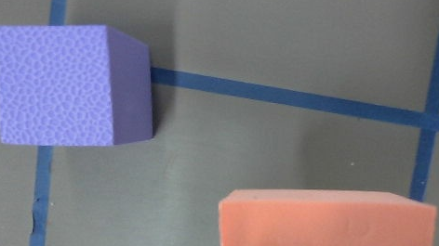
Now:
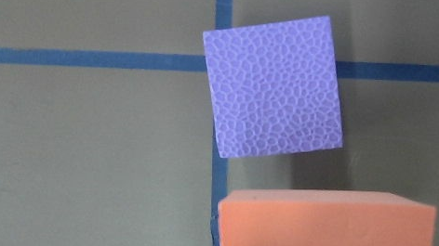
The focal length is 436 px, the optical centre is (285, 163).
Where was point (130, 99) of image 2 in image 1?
hidden
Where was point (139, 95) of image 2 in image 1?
hidden
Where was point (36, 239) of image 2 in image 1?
out of view
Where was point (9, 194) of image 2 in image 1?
out of view
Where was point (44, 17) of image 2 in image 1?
out of view
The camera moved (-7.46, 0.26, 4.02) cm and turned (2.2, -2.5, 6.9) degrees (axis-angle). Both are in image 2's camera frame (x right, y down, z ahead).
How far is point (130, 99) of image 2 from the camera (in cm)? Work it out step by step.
Same point in image 1: hidden, so can't triangulate
Depth by eye ≈ 24.0 cm
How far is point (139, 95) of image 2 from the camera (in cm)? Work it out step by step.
Same point in image 1: hidden, so can't triangulate
Depth by eye ≈ 23.9 cm
